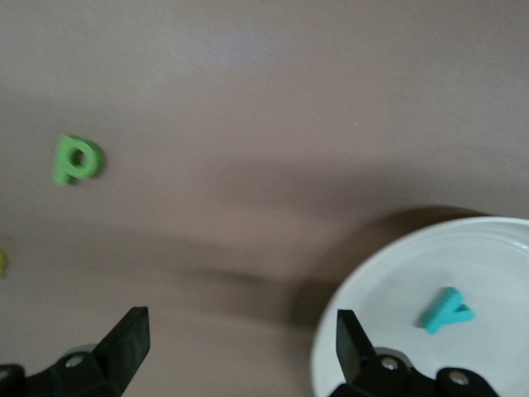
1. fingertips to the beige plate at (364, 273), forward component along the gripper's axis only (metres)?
0.029
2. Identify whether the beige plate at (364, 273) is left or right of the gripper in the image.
right
